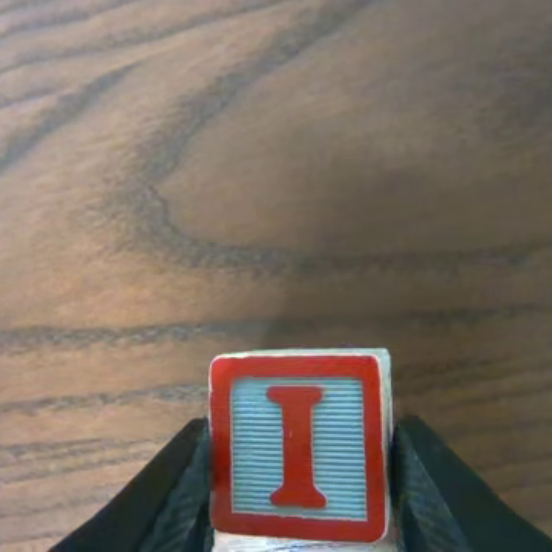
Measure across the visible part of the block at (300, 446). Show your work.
True size: about 3.0 cm
Edge pixels: (212, 446), (387, 446)
Apparent size = 387 - 212 = 175 px
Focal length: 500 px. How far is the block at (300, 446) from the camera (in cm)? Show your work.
Distance from the camera = focal length * true size / apparent size = 500 * 3.0 / 175 = 8.6 cm
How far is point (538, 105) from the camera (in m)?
0.110
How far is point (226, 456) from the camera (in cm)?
8.5
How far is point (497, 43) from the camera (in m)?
0.114
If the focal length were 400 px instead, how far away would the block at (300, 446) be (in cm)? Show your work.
Distance from the camera = focal length * true size / apparent size = 400 * 3.0 / 175 = 6.9 cm
